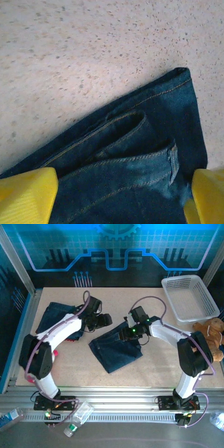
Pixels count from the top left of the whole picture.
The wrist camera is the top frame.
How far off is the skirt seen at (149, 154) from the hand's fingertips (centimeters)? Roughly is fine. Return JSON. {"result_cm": 10}
